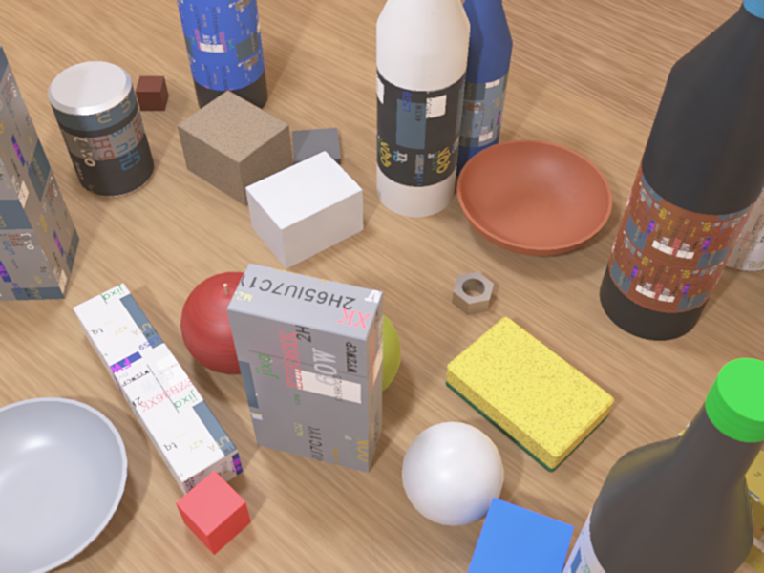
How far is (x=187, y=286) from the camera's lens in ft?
2.510

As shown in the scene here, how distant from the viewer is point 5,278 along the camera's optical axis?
0.730m

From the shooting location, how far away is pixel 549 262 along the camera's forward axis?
0.785 m

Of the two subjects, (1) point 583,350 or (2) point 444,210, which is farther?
(2) point 444,210

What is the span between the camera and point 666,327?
0.715 m

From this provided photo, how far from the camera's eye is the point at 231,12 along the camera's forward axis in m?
0.810

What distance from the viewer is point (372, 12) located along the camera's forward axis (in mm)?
1031

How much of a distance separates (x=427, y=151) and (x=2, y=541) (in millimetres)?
456

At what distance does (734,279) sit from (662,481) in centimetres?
42.7

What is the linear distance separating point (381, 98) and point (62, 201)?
0.966 feet

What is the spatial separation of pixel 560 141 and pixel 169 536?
54.3 cm

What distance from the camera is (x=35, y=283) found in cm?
73.6

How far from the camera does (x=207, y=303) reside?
65.9 centimetres

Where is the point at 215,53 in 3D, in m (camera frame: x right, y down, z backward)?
(-0.163, -0.228, -0.840)

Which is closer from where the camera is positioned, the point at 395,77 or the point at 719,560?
the point at 719,560

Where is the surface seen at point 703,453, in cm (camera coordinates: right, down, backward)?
(13.9, 7.2, -37.2)

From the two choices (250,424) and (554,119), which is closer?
(250,424)
